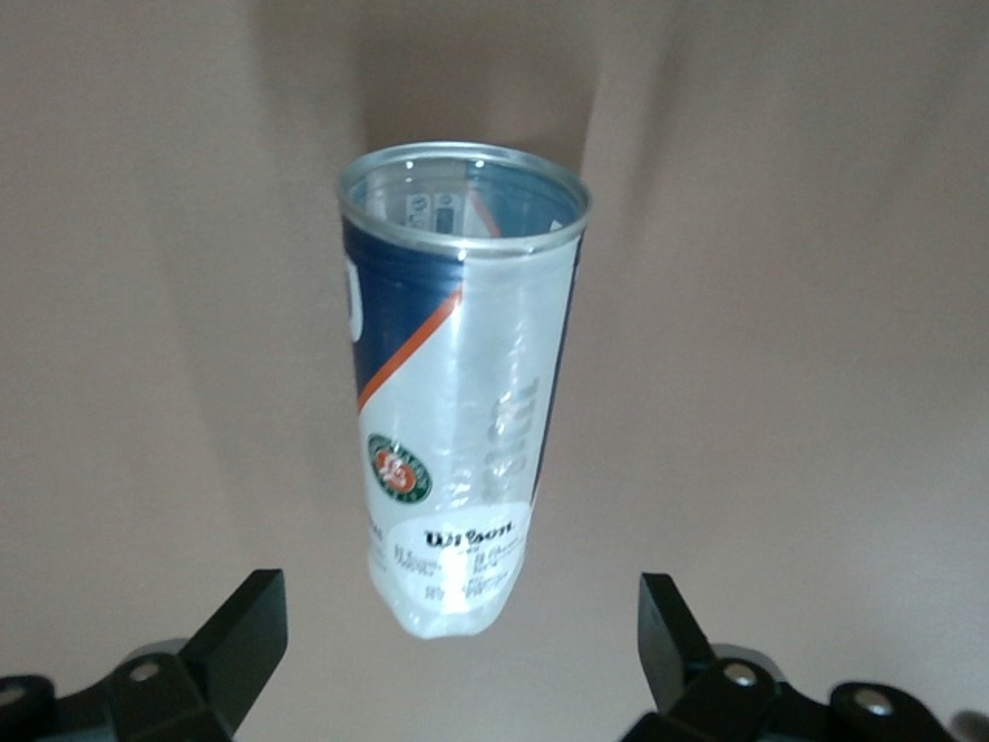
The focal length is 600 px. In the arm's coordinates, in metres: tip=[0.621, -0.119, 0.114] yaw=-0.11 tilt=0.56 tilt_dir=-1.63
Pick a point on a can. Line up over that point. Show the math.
Can: at (469, 432)
Spot straight below the gripper: (463, 473)
Gap right in the image ≈ 0.003 m
Gap up in the image ≈ 0.019 m
Image right, in the arm's axes = (cos(yaw), sin(yaw)) = (cos(-0.11), sin(-0.11)) = (0.994, -0.110)
Image up, in the arm's axes = (-sin(yaw), cos(yaw)) = (0.110, 0.994)
Move = gap right × image right + gap up × image up = 0.003 × (0.994, -0.110) + 0.019 × (0.110, 0.994) = (0.005, 0.019) m
Target = tip + move = (0.621, -0.119) + (0.005, 0.019) = (0.626, -0.100) m
Distance to move = √(0.005² + 0.019²) = 0.01965 m
Lined up to begin with (within 0.02 m)? 0.01965 < 0.02, so yes
